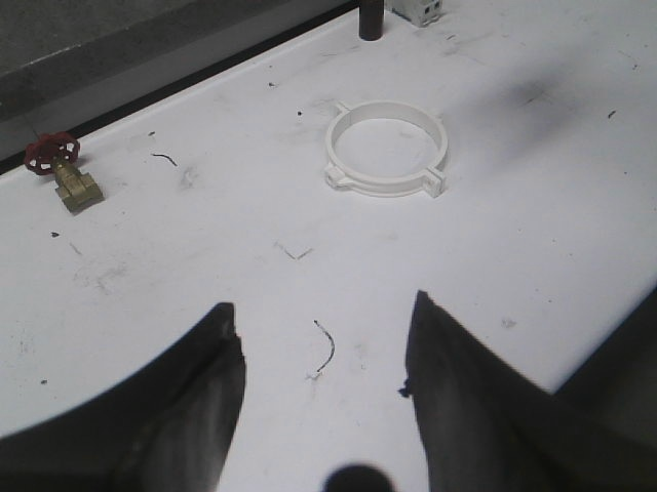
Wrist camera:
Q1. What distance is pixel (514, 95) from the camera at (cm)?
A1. 56.0 cm.

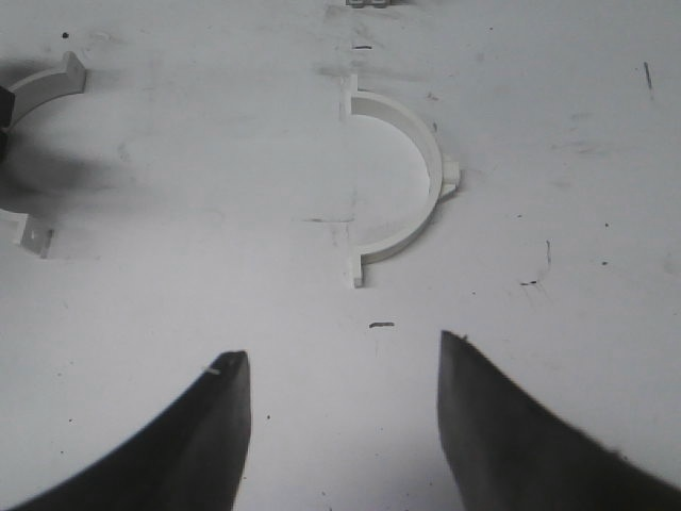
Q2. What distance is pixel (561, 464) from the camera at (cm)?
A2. 6.9 cm.

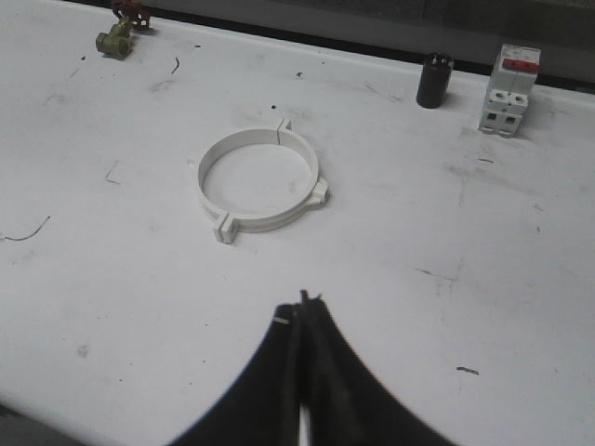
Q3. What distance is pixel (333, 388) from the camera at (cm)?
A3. 7.5 cm.

